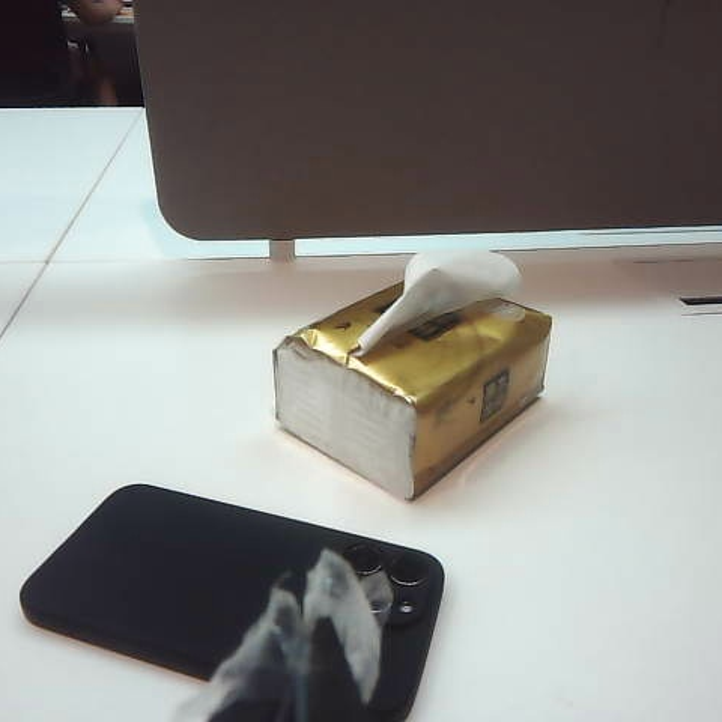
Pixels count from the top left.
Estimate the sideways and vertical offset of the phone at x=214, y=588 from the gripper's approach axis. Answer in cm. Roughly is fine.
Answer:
5 cm left; 13 cm down
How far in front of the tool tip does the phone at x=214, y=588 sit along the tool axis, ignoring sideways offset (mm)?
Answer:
132 mm
